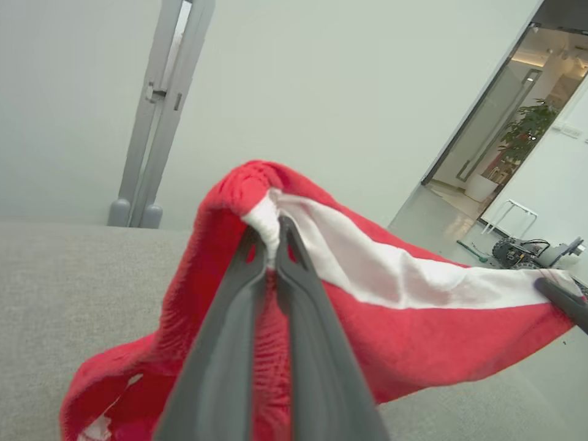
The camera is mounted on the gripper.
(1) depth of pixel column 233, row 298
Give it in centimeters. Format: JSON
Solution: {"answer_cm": 6.8}
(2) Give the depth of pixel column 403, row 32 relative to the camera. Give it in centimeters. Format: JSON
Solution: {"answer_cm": 75.8}
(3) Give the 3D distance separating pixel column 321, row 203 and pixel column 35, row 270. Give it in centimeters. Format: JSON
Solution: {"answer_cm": 29.6}
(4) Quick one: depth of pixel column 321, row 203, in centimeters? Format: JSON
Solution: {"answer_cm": 10.8}
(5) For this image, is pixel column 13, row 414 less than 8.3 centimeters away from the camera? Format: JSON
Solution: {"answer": false}
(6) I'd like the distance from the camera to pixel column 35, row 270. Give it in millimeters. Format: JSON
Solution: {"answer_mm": 254}
